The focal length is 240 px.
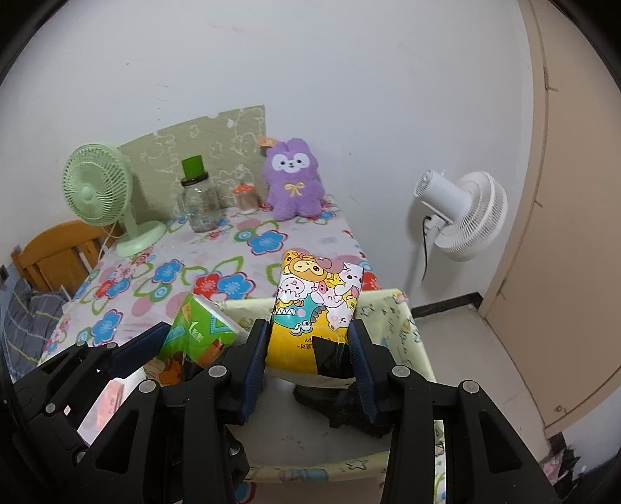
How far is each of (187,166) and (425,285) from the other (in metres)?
1.031

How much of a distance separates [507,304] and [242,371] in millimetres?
1312

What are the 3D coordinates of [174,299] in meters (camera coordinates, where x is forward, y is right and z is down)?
(0.364, -0.232, 0.059)

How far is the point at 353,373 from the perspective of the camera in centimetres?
10.3

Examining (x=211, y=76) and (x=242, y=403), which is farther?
(x=211, y=76)

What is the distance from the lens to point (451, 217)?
573 millimetres

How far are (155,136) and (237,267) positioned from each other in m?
0.484

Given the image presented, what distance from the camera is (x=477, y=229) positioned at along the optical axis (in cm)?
48.1

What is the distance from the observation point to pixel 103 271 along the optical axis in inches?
18.03

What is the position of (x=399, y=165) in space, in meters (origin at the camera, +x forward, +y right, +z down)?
(0.654, 0.281, -0.309)

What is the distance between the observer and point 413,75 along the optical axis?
0.479 meters

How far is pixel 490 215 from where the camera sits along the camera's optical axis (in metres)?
0.456

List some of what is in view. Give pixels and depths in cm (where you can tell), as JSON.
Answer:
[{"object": "wooden chair", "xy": [54, 252]}, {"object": "green pack", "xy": [198, 333], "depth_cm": 12.4}, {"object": "yellow cartoon tissue pack", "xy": [316, 306], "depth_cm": 11.7}, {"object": "white standing fan", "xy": [462, 213], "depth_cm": 54.7}, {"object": "purple plush bunny", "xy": [293, 178], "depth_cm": 52.7}]

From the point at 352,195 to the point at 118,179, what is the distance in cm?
64.2

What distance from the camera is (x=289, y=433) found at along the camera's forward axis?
189 millimetres

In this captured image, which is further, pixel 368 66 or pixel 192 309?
pixel 368 66

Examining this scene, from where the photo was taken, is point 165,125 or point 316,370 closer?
point 316,370

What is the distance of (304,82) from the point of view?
48.7 centimetres
